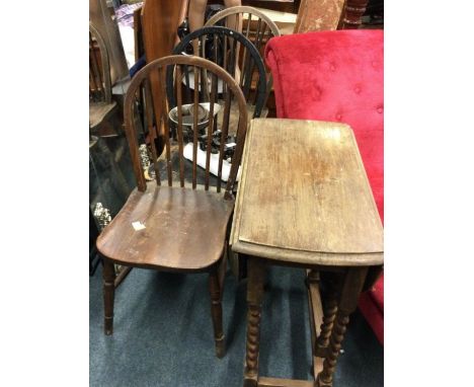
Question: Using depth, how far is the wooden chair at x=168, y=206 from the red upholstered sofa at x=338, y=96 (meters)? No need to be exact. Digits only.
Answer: 0.7

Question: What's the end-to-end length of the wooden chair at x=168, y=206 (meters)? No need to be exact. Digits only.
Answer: 0.9

